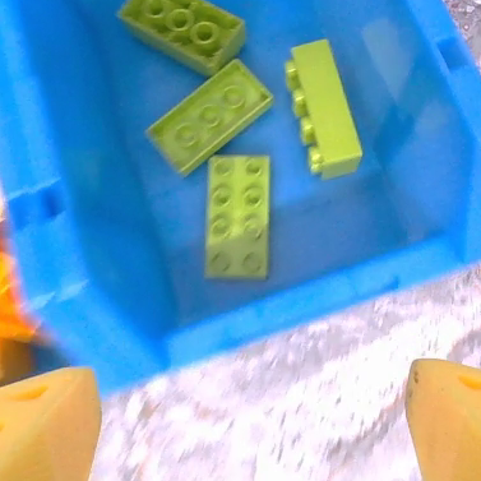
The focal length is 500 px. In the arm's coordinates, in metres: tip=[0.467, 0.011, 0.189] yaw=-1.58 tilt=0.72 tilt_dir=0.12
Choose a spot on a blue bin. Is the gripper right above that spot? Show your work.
Blue bin: at (436, 109)
Spot straight below the gripper: (290, 355)
Offset right in the picture ≈ 0.059 m
Offset up in the picture ≈ 0.087 m
Picture right, in the arm's axes = (cos(yaw), sin(yaw)) = (cos(-1.58), sin(-1.58)) = (-0.009, -1.000)
Picture up, in the arm's axes = (-sin(yaw), cos(yaw)) = (1.000, -0.009)
Move = offset right × picture right + offset up × picture up = 0.059 × (-0.009, -1.000) + 0.087 × (1.000, -0.009) = (0.086, -0.060) m
Target = tip + move = (0.467, 0.011) + (0.086, -0.060) = (0.553, -0.049) m
Length of the move = √(0.086² + (-0.060)²) = 0.105 m
Lined up (within 0.02 m)? 0.105 ≥ 0.02, so no
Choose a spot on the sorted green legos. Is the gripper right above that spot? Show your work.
Sorted green legos: at (209, 118)
Spot straight below the gripper: (290, 355)
Offset right in the picture ≈ -0.038 m
Offset up in the picture ≈ 0.125 m
Picture right, in the arm's axes = (cos(yaw), sin(yaw)) = (cos(-1.58), sin(-1.58)) = (-0.009, -1.000)
Picture up, in the arm's axes = (-sin(yaw), cos(yaw)) = (1.000, -0.009)
Move = offset right × picture right + offset up × picture up = -0.038 × (-0.009, -1.000) + 0.125 × (1.000, -0.009) = (0.125, 0.037) m
Target = tip + move = (0.467, 0.011) + (0.125, 0.037) = (0.592, 0.048) m
Length of the move = √(0.125² + 0.037²) = 0.130 m
Lined up (within 0.02 m)? 0.130 ≥ 0.02, so no
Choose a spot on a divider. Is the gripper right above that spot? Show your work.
Divider: at (3, 121)
Spot straight below the gripper: (290, 355)
Offset right in the picture ≈ -0.091 m
Offset up in the picture ≈ 0.082 m
Picture right, in the arm's axes = (cos(yaw), sin(yaw)) = (cos(-1.58), sin(-1.58)) = (-0.009, -1.000)
Picture up, in the arm's axes = (-sin(yaw), cos(yaw)) = (1.000, -0.009)
Move = offset right × picture right + offset up × picture up = -0.091 × (-0.009, -1.000) + 0.082 × (1.000, -0.009) = (0.083, 0.090) m
Target = tip + move = (0.467, 0.011) + (0.083, 0.090) = (0.550, 0.101) m
Length of the move = √(0.083² + 0.090²) = 0.122 m
Lined up (within 0.02 m)? 0.122 ≥ 0.02, so no
